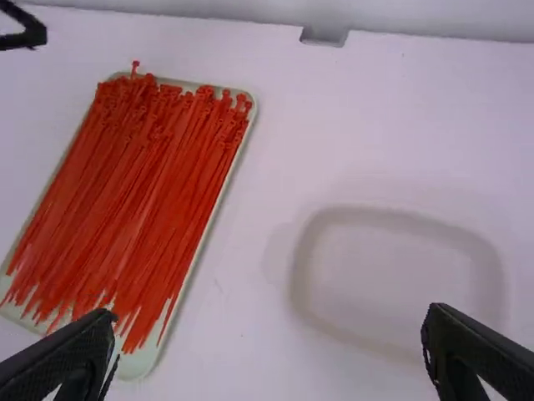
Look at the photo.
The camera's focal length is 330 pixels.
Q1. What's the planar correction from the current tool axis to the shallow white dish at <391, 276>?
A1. 0.123 meters to the right / 0.135 meters down.

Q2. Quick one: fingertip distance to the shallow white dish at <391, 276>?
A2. About 0.266 meters.

